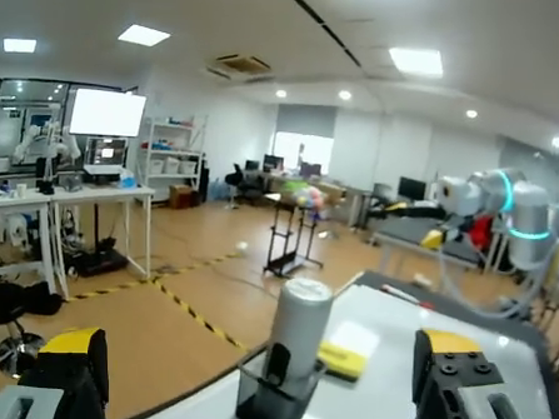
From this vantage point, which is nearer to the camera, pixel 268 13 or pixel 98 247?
pixel 98 247

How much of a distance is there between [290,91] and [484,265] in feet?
15.748

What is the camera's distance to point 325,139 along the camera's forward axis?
17.038ft

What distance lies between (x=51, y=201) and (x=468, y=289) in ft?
13.690

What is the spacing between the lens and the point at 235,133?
18.163 feet

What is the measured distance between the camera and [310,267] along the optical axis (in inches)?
112.01

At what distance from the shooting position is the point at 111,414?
0.698 m

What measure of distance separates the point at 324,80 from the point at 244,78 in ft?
5.156

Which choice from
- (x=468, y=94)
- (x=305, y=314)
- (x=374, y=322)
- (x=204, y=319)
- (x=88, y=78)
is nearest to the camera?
(x=305, y=314)

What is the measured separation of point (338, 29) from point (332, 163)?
118.53 inches

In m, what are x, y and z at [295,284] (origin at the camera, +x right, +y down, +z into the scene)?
(0.015, 0.066, 0.227)

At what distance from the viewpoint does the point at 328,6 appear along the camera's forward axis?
6.296 ft

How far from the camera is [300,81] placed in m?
4.197

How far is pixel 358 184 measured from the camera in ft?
15.992

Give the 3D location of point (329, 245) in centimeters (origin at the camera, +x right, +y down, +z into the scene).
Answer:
(71.7, 51.4, 371.8)

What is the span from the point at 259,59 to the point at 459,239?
3.567 meters

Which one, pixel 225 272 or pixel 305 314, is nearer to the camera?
pixel 305 314

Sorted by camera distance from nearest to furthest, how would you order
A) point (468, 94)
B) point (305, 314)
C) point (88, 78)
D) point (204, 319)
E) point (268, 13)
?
point (305, 314) < point (204, 319) < point (268, 13) < point (468, 94) < point (88, 78)

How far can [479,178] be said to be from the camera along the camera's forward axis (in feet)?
1.556

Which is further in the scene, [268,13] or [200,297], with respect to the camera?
[268,13]

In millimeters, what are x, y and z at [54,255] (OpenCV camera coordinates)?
(-1824, 361, 1556)

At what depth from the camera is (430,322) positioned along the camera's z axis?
0.540m

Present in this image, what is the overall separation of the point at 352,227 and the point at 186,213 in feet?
10.120
